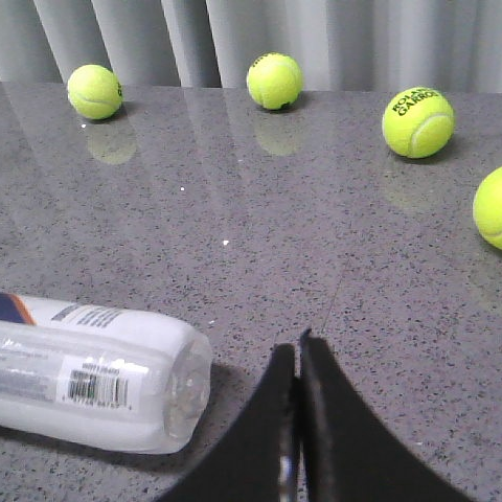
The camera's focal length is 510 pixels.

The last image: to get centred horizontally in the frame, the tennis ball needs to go left.
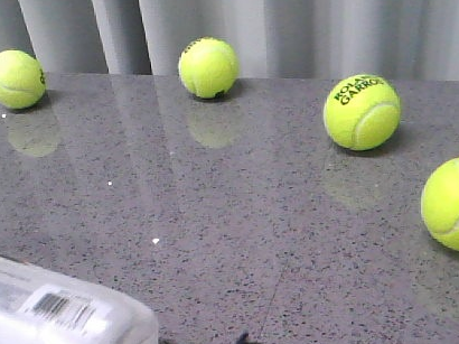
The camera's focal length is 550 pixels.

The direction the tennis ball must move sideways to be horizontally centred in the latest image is left.
